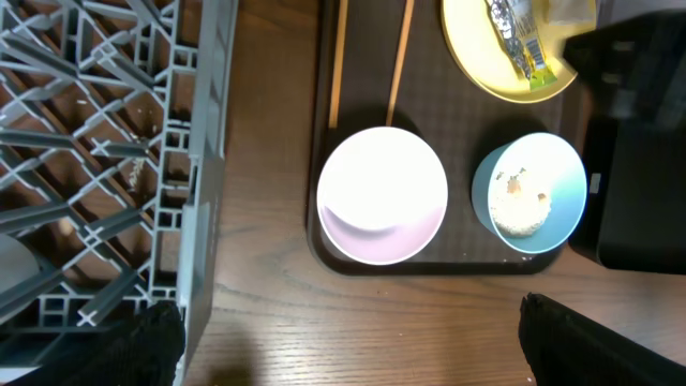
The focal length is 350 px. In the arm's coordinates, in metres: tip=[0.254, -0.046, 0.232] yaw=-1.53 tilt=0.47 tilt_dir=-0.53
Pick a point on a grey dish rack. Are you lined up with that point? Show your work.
Grey dish rack: at (87, 44)
Going straight down, the gripper lands at: (276, 212)
Error right in the image ≈ -0.146 m
Error up in the image ≈ 0.136 m
Image right, in the arm's axes = (cos(yaw), sin(yaw)) = (cos(-1.53), sin(-1.53)) = (0.041, -0.999)
Image up, in the arm's axes = (-sin(yaw), cos(yaw)) = (0.999, 0.041)
Move = error right × image right + error up × image up = -0.146 × (0.041, -0.999) + 0.136 × (0.999, 0.041) = (0.130, 0.151) m
New position = tip + move = (0.254, -0.046) + (0.130, 0.151) = (0.384, 0.105) m
Distance to move = √(0.130² + 0.151²) = 0.199 m
Lined up (within 0.02 m)? 0.199 ≥ 0.02, so no
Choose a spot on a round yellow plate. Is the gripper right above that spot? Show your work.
Round yellow plate: at (473, 38)
Going straight down, the gripper lands at: (276, 212)
Error right in the image ≈ 0.200 m
Error up in the image ≈ 0.180 m
Image right, in the arm's axes = (cos(yaw), sin(yaw)) = (cos(-1.53), sin(-1.53)) = (0.041, -0.999)
Image up, in the arm's axes = (-sin(yaw), cos(yaw)) = (0.999, 0.041)
Move = error right × image right + error up × image up = 0.200 × (0.041, -0.999) + 0.180 × (0.999, 0.041) = (0.188, -0.192) m
New position = tip + move = (0.254, -0.046) + (0.188, -0.192) = (0.442, -0.238) m
Distance to move = √(0.188² + (-0.192)²) = 0.269 m
Lined up (within 0.02 m)? 0.269 ≥ 0.02, so no
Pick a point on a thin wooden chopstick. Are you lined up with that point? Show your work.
Thin wooden chopstick: at (397, 70)
Going straight down, the gripper lands at: (276, 212)
Error right in the image ≈ 0.116 m
Error up in the image ≈ 0.139 m
Image right, in the arm's axes = (cos(yaw), sin(yaw)) = (cos(-1.53), sin(-1.53)) = (0.041, -0.999)
Image up, in the arm's axes = (-sin(yaw), cos(yaw)) = (0.999, 0.041)
Move = error right × image right + error up × image up = 0.116 × (0.041, -0.999) + 0.139 × (0.999, 0.041) = (0.144, -0.110) m
New position = tip + move = (0.254, -0.046) + (0.144, -0.110) = (0.398, -0.156) m
Distance to move = √(0.144² + (-0.110)²) = 0.181 m
Lined up (within 0.02 m)? 0.181 ≥ 0.02, so no
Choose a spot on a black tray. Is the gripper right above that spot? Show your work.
Black tray: at (465, 122)
Going straight down, the gripper lands at: (276, 212)
Error right in the image ≈ 0.195 m
Error up in the image ≈ 0.092 m
Image right, in the arm's axes = (cos(yaw), sin(yaw)) = (cos(-1.53), sin(-1.53)) = (0.041, -0.999)
Image up, in the arm's axes = (-sin(yaw), cos(yaw)) = (0.999, 0.041)
Move = error right × image right + error up × image up = 0.195 × (0.041, -0.999) + 0.092 × (0.999, 0.041) = (0.100, -0.191) m
New position = tip + move = (0.254, -0.046) + (0.100, -0.191) = (0.354, -0.237) m
Distance to move = √(0.100² + (-0.191)²) = 0.216 m
Lined up (within 0.02 m)? 0.216 ≥ 0.02, so no
